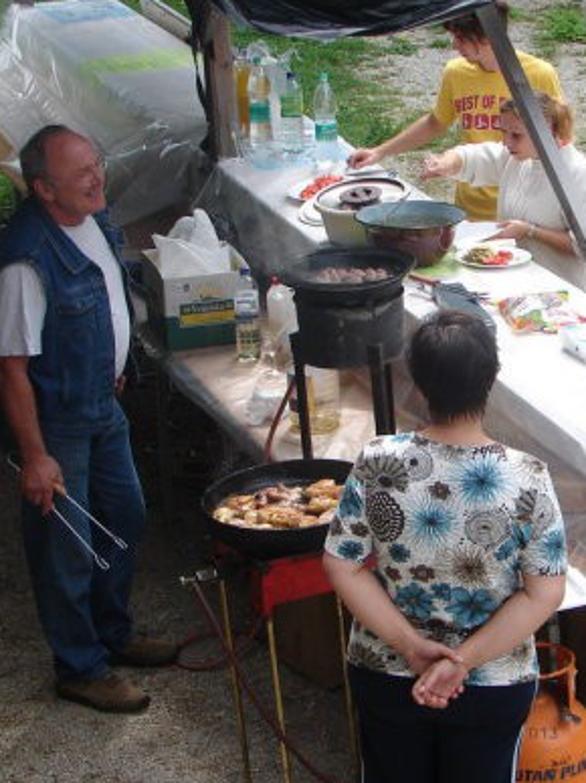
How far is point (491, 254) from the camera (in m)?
5.895
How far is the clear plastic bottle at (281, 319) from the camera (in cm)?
588.7
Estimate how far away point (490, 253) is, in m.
5.879
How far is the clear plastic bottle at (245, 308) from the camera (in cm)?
581.6
